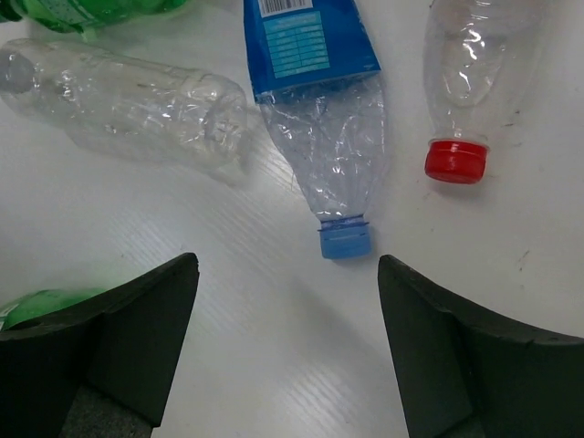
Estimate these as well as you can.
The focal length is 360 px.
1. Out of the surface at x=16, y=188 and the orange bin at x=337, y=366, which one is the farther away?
no orange bin in view
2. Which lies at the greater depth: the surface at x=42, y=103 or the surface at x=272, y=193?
the surface at x=42, y=103
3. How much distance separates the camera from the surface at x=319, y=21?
approximately 21.1 cm
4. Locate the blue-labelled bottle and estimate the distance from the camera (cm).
x=315, y=64, 21.4 cm
